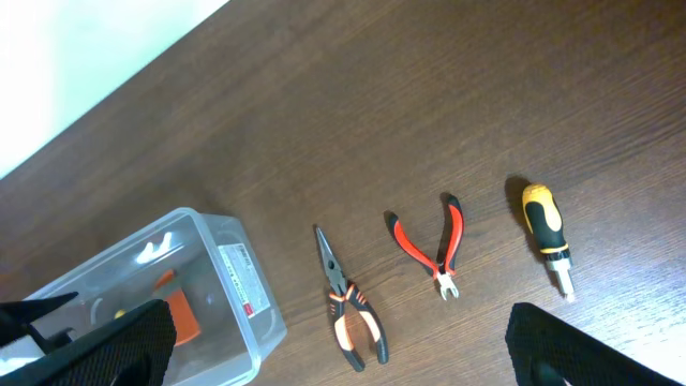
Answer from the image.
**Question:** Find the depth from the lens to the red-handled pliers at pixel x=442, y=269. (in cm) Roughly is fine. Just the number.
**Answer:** 37

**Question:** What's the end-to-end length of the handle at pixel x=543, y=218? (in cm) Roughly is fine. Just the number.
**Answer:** 7

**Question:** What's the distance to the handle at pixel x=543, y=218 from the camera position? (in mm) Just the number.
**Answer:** 330

